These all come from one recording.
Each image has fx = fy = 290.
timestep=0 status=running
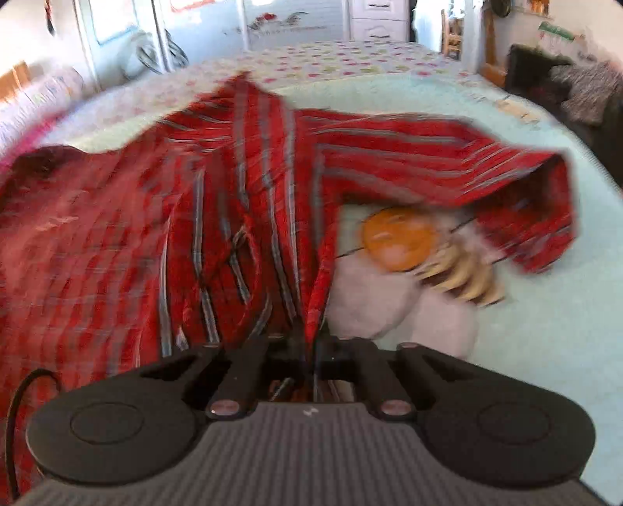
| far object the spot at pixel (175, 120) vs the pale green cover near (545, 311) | The spot at pixel (175, 120). |
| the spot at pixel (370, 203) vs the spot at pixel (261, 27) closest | The spot at pixel (370, 203). |
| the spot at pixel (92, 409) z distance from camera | 4.6 cm. |
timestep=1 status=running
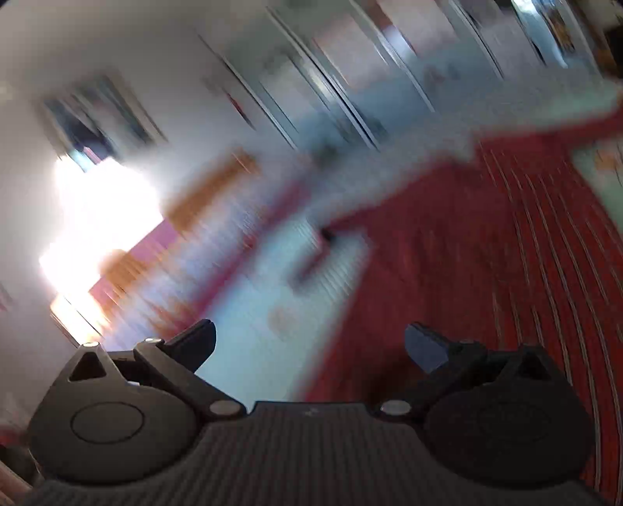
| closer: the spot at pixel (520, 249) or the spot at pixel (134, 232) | The spot at pixel (520, 249). |
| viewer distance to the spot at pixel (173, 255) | 142.3 cm. |
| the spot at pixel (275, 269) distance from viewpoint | 119.3 cm. |
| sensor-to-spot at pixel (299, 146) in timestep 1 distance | 276.5 cm. |
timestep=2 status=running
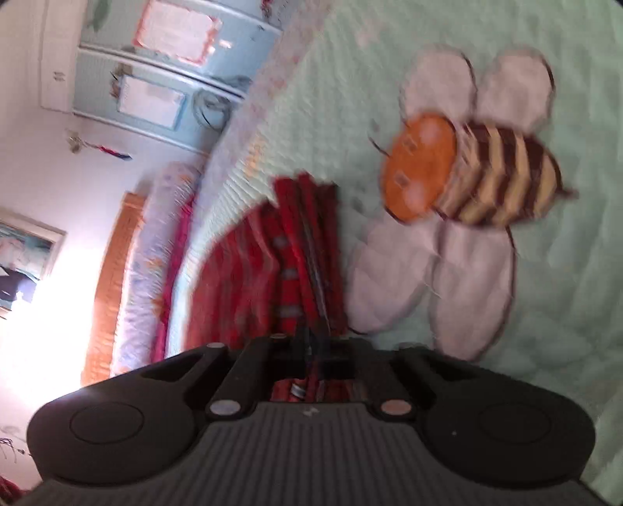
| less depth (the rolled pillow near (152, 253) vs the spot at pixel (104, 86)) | The rolled pillow near (152, 253). |
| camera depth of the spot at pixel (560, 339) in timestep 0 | 12.3 cm. |
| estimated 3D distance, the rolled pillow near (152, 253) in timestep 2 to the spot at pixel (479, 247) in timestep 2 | 147.5 cm. |
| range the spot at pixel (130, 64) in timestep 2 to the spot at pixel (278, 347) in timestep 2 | 249.1 cm. |
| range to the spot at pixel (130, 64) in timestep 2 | 147.0 cm. |
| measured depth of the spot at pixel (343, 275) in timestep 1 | 76.1 cm. |
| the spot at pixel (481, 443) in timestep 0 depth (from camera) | 4.3 cm. |
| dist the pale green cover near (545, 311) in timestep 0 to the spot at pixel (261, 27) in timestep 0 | 204.7 cm. |
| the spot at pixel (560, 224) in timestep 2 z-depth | 6.3 cm. |
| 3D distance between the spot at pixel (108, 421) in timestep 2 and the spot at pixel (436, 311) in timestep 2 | 10.7 cm. |
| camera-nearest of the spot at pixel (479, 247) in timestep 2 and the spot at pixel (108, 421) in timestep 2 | The spot at pixel (108, 421) in timestep 2. |
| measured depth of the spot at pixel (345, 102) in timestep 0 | 38.2 cm. |
